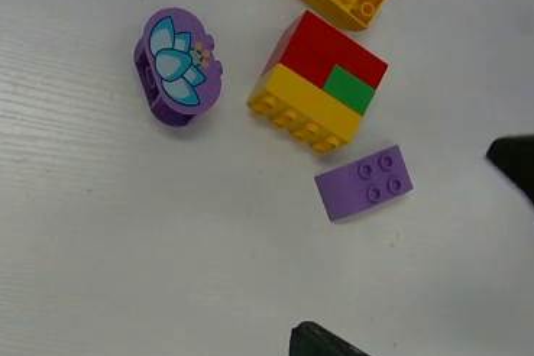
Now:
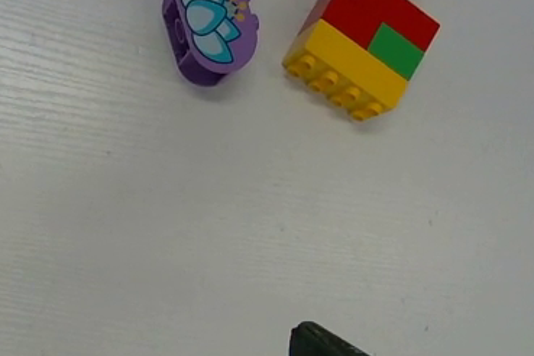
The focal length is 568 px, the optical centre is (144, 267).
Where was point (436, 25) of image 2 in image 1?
[384, 65]
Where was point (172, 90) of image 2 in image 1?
[146, 131]
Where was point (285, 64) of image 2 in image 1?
[250, 104]
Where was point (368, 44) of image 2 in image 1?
[323, 84]
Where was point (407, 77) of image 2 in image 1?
[360, 112]
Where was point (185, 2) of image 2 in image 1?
[154, 51]
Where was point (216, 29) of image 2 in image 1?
[183, 75]
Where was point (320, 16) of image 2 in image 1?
[278, 60]
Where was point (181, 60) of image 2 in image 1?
[153, 103]
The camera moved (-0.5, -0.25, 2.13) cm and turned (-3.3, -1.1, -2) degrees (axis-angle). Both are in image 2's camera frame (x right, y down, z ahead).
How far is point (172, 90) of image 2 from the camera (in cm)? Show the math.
Same point in image 1: (146, 131)
Lens distortion: small
Corrected for the turn = (146, 131) rotated by (3.3, 1.1, 2) degrees = (162, 96)
Shift in x = 162 − 172 = -10 px
Pixels from centre = 162 − 144 = 18 px
Depth = (focal length × move right − pixels from centre × move ahead) / shift = (568 × (-0.5) − 18 × 2.13) / (-10) = (-284 − 38.34) / (-10) = -322.34 / (-10) = 32.2 cm
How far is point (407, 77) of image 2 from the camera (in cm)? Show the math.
Same point in image 1: (360, 112)
Lens distortion: small
Corrected for the turn = (360, 112) rotated by (3.3, 1.1, 2) degrees = (382, 83)
Shift in x = 382 − 407 = -25 px
Pixels from centre = 382 − 144 = 238 px
Depth = (focal length × move right − pixels from centre × move ahead) / shift = (568 × (-0.5) − 238 × 2.13) / (-25) = (-284 − 506.94) / (-25) = -790.94 / (-25) = 31.6 cm
